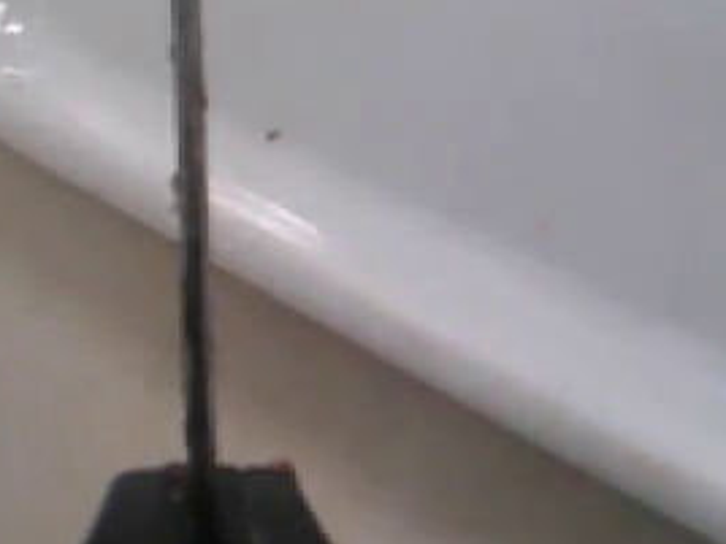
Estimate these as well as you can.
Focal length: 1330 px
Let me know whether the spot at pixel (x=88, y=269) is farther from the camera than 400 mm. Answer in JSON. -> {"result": false}
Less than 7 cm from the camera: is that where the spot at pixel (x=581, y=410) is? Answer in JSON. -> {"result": false}
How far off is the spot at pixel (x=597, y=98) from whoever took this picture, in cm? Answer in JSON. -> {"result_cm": 17.7}
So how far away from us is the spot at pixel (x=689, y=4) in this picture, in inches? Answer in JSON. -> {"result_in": 6.9}
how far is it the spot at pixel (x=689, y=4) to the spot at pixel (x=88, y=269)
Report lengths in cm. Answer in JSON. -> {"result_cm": 9.6}
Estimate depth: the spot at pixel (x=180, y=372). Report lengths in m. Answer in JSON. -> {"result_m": 0.196}
